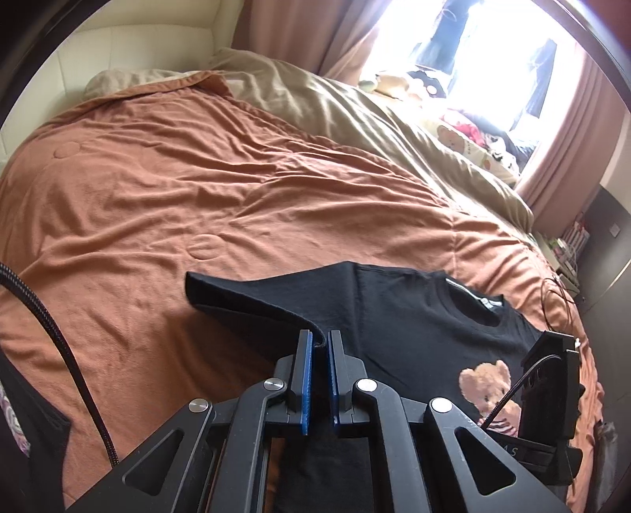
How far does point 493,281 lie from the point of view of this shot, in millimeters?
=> around 410 millimeters
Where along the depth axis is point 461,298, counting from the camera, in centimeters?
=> around 35.7 centimeters
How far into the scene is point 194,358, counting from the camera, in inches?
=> around 7.7 inches
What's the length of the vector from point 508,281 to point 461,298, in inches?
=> around 8.9 inches
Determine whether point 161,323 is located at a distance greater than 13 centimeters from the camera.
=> yes
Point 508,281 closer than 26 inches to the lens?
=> yes
